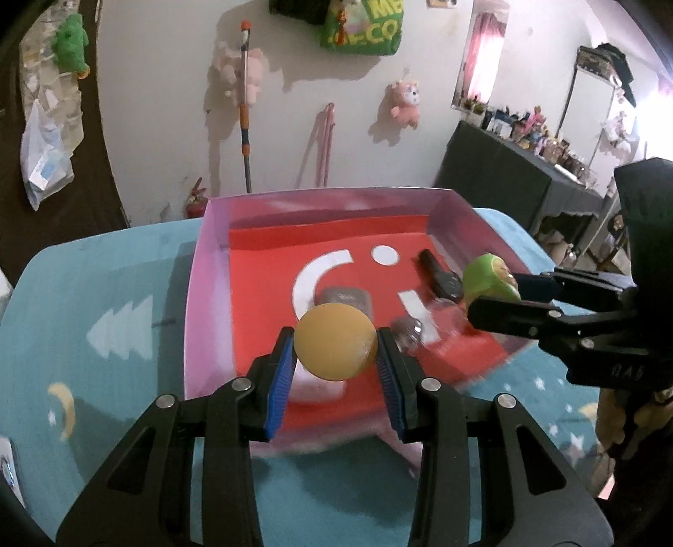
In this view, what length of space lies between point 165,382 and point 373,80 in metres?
1.28

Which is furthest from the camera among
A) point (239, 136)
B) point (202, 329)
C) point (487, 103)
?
point (487, 103)

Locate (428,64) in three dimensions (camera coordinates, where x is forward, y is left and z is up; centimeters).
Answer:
(92.8, -46.7, 101.3)

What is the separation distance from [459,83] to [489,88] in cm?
25.4

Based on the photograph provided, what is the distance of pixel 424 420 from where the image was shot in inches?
2.56

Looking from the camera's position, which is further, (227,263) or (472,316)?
(227,263)

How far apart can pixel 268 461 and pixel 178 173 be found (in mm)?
1243

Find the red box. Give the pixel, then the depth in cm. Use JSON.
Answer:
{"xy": [202, 269], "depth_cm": 19.4}

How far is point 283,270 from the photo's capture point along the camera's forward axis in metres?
0.27

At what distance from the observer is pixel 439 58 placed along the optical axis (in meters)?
0.91

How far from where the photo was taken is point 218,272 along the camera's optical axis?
253 millimetres

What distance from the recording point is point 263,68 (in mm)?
796

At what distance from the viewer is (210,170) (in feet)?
3.46

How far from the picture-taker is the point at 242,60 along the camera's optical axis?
0.67 metres

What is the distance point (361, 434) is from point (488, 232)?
10.50 inches

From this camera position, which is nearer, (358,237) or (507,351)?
(507,351)

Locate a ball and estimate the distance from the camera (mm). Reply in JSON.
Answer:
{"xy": [335, 343], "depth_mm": 110}

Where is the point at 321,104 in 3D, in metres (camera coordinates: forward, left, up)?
(0.990, 0.056, 0.731)

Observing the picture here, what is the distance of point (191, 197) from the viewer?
3.505 feet
